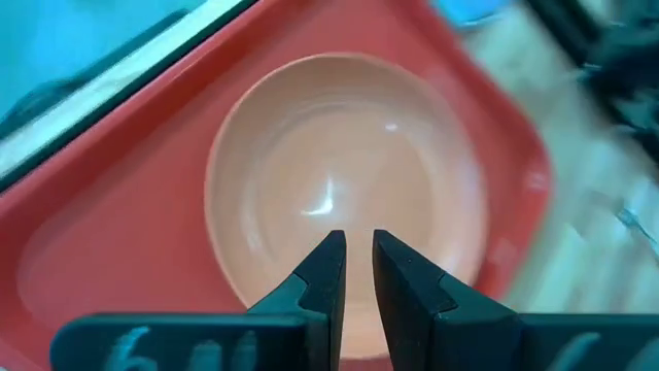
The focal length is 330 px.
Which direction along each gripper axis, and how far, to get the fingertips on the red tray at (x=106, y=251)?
left by 6.7 in, down by 2.6 in and forward by 4.3 in
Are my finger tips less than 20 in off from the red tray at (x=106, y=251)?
yes
